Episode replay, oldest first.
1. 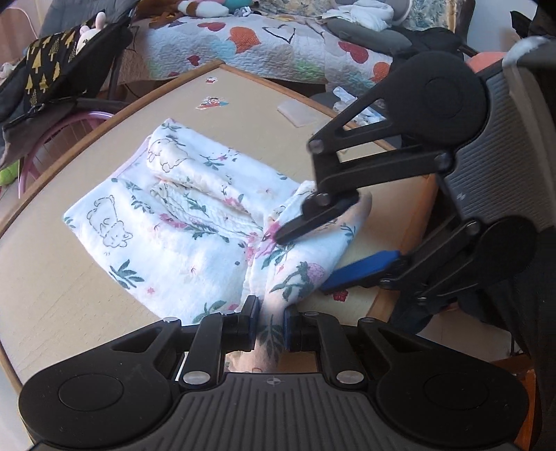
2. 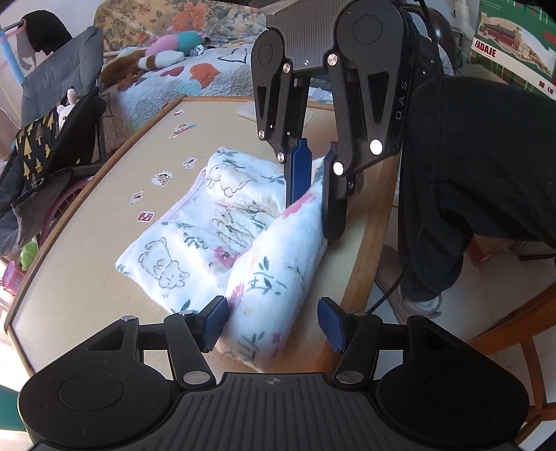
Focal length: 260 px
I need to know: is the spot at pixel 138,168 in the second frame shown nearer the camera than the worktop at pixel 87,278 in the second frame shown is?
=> no
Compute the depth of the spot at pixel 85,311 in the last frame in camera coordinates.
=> Roughly 20.5 cm from the viewpoint.
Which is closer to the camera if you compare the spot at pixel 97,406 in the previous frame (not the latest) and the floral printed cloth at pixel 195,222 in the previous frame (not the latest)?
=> The spot at pixel 97,406 in the previous frame (not the latest), by the look of it.
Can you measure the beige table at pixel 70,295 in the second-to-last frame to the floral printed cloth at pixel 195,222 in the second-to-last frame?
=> Roughly 13.7 cm in a straight line.
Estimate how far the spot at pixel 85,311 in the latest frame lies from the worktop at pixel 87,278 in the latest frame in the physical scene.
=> It comes to 4.0 cm.
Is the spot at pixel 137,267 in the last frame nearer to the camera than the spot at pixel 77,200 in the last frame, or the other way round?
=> The spot at pixel 137,267 in the last frame is closer.
